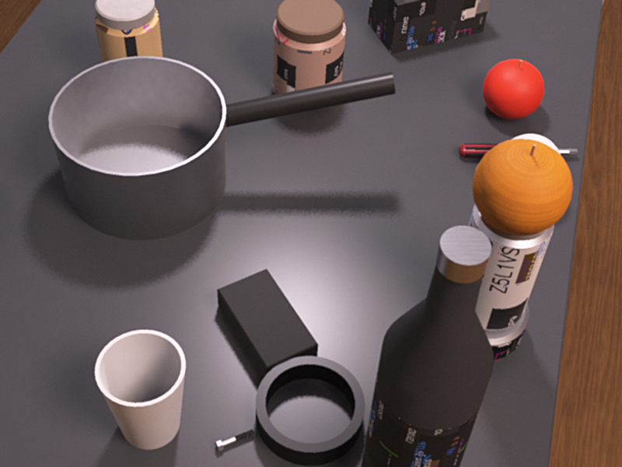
What's the distance from my viewpoint to the cup at [143, 380]? (in centimeters) Return JSON.
=> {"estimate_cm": 79.1}
Compute the depth of pixel [399, 309] in camera coordinates. (in centimeters) Return JSON.
=> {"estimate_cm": 88.6}
From where the camera is, is the block at [265, 321] the more distant one compared to the pot at [160, 133]? Return JSON.
=> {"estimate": false}
Range to pixel [429, 459]? (in centimeters) Return JSON.
=> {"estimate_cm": 67.0}
Checking: how far is pixel [553, 100] from my camera right now? (in centimeters) Return JSON.
=> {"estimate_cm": 108.9}
pixel [480, 9] or pixel [131, 26] nearer to camera
Return JSON.
=> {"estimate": "pixel [131, 26]"}
